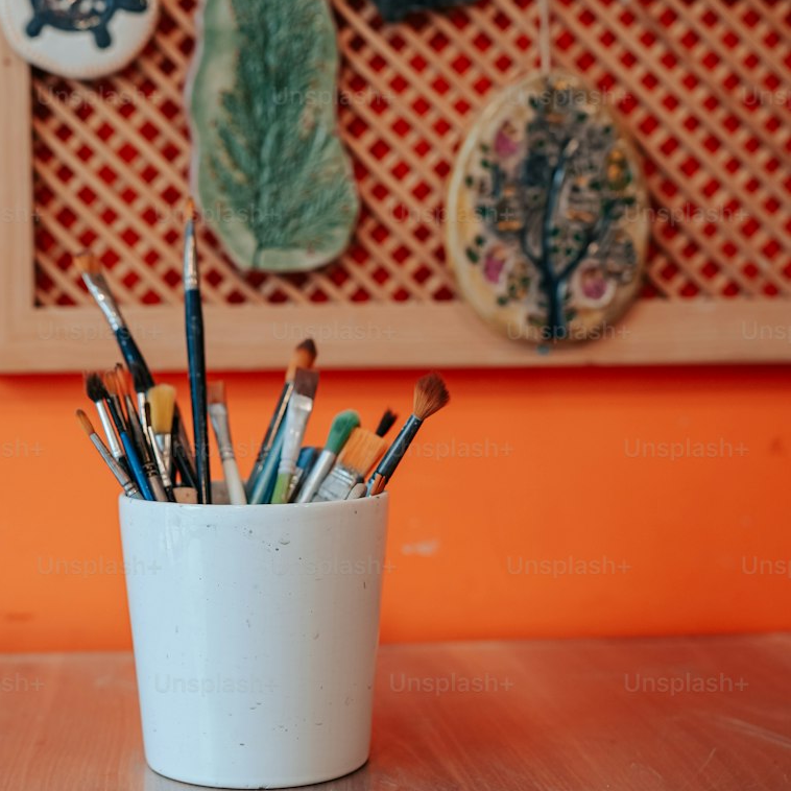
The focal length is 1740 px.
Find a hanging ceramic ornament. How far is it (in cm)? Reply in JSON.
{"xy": [270, 76], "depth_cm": 82.4}
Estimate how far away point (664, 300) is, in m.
0.845
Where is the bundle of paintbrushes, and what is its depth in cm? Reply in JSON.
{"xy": [283, 444], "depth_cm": 66.5}
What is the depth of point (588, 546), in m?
0.860
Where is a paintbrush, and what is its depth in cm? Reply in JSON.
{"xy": [195, 349], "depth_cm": 65.8}
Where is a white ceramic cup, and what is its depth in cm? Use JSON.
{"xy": [255, 637], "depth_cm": 62.2}
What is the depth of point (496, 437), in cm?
85.3
